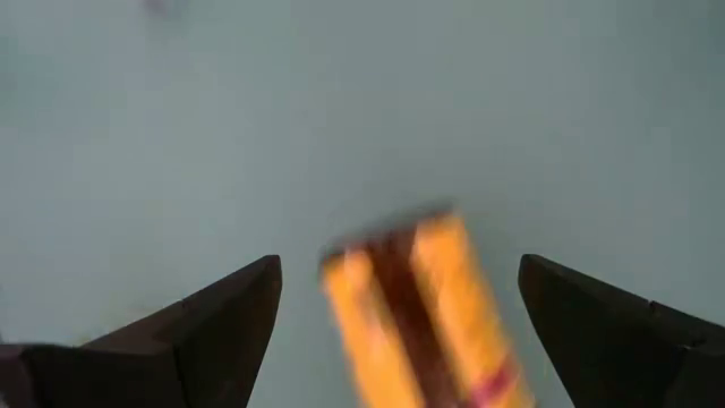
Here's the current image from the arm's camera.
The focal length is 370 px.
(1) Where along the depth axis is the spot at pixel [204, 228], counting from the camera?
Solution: approximately 25.4 cm
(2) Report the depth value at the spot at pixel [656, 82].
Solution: approximately 18.7 cm
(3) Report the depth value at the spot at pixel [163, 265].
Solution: approximately 26.2 cm
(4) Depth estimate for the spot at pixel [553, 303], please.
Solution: approximately 8.9 cm
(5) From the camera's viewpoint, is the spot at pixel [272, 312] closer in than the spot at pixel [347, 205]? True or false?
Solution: true
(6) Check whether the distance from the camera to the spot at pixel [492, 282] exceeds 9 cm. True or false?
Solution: true
